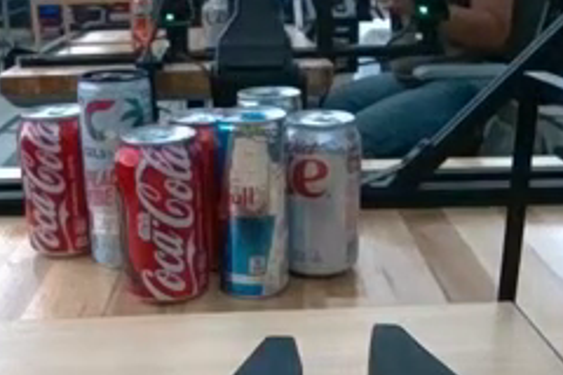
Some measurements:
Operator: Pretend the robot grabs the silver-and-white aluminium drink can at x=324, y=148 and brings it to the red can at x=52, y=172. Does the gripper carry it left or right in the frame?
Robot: left
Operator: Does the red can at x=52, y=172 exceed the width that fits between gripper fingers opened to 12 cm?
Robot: no
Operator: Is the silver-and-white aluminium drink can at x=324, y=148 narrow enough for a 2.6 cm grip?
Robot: no
